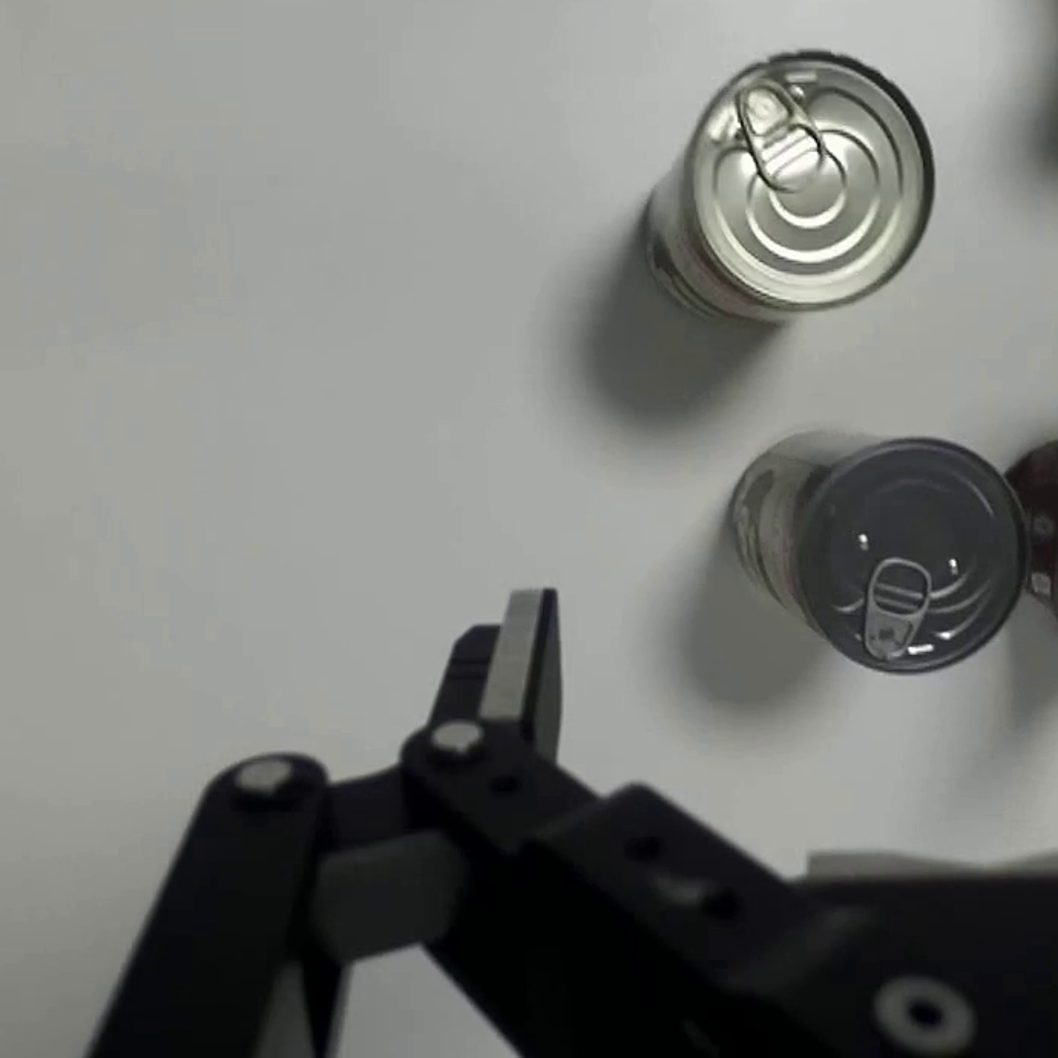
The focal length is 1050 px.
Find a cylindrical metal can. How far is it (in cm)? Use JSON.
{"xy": [791, 197], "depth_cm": 30.8}
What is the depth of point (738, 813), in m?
0.435
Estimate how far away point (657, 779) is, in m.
0.429
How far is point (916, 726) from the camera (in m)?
0.439
